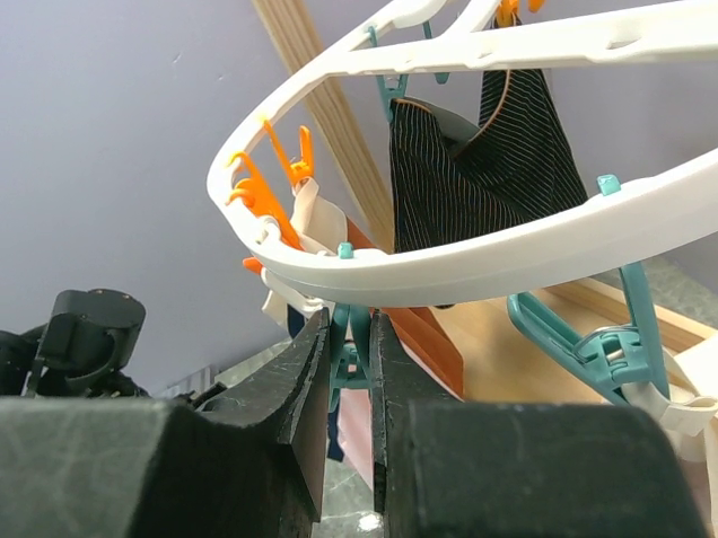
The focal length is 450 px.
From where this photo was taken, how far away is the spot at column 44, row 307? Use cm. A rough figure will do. roughly 66 centimetres
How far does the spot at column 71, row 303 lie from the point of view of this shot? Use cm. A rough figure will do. roughly 36 centimetres
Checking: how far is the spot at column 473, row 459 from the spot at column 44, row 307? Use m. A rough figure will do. roughly 0.79 metres
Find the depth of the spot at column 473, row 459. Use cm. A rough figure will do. roughly 3 centimetres
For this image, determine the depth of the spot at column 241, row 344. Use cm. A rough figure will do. roughly 80 centimetres
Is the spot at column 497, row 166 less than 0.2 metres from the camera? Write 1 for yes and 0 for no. 0
